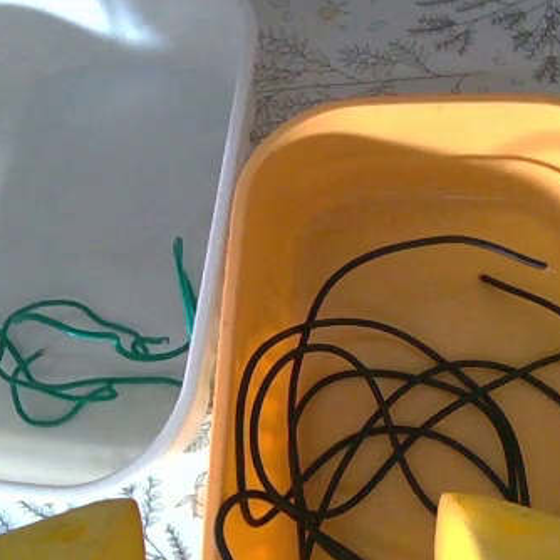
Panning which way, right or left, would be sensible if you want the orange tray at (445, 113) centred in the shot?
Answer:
right
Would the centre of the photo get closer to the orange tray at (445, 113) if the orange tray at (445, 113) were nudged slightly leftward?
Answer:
yes
